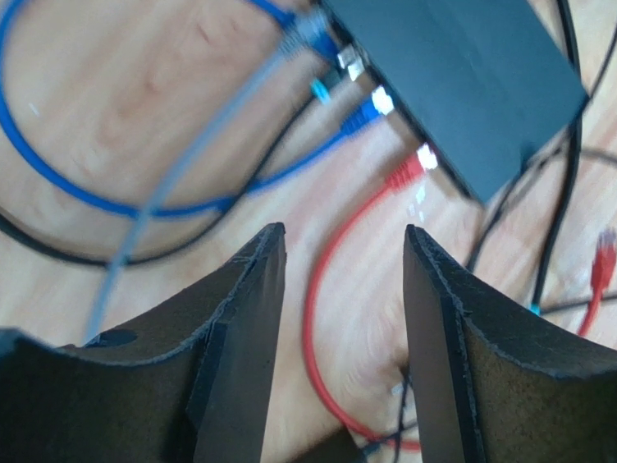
Question: How far away from the fingertips is the loose red plug at (602, 259), in millimetres? Return JSON.
Answer: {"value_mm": 292}

